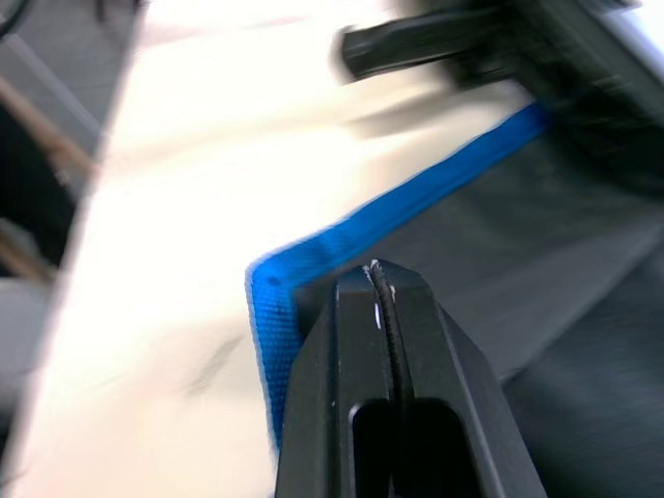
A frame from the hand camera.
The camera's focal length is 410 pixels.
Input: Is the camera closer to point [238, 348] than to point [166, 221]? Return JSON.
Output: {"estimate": true}
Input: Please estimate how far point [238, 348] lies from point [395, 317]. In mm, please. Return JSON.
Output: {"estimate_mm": 38}
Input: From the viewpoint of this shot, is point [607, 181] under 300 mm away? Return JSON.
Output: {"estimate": true}
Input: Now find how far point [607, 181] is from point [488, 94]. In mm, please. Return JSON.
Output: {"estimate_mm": 46}
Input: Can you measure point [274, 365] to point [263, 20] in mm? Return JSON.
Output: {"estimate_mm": 141}
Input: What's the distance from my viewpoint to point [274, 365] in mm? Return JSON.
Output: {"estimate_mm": 87}
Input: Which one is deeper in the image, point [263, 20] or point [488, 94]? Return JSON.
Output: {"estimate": "point [263, 20]"}
